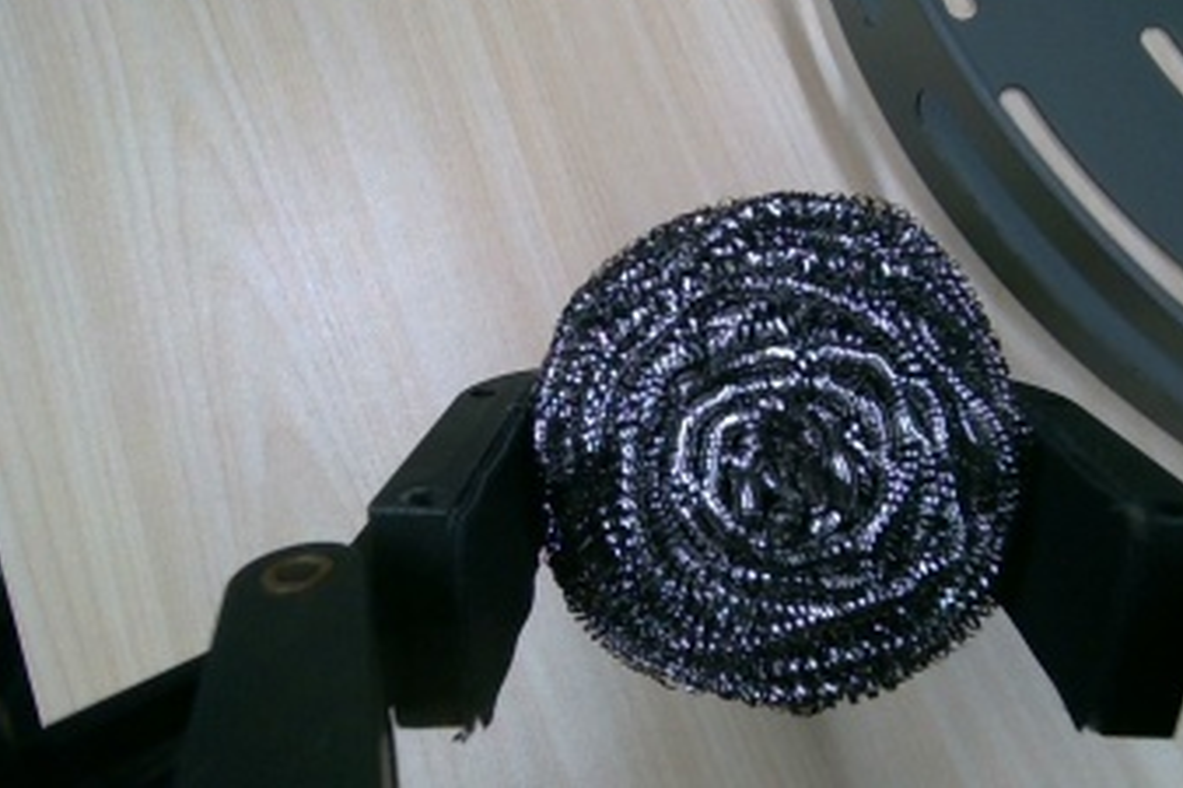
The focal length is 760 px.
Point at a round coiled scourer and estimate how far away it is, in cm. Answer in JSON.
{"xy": [778, 422], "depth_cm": 7.1}
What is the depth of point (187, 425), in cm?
18.1
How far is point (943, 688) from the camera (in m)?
0.170
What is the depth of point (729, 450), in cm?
7.1
